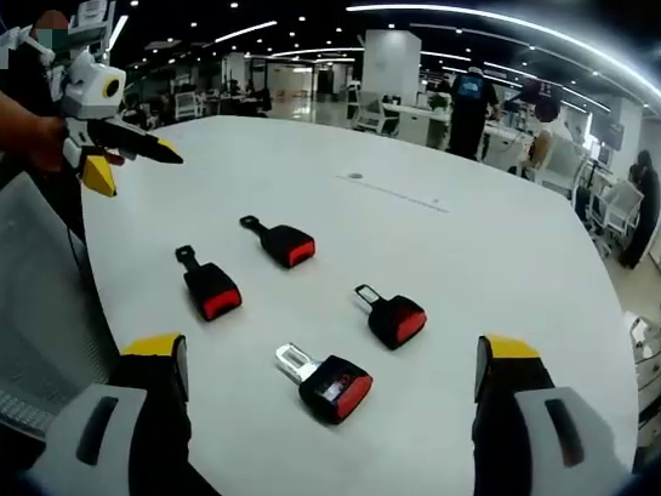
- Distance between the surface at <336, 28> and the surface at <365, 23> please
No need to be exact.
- 76 centimetres.
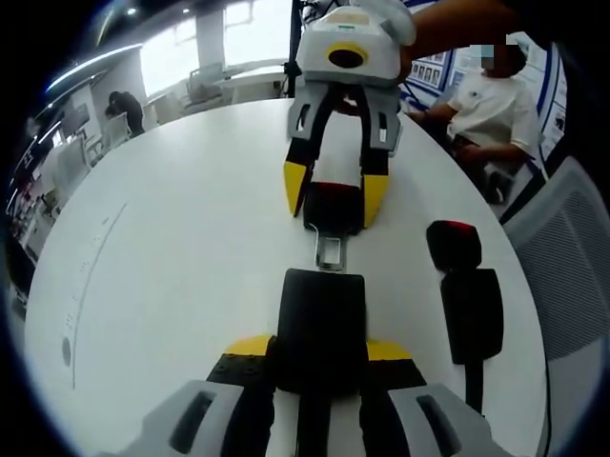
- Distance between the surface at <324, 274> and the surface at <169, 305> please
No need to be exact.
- 14 centimetres.
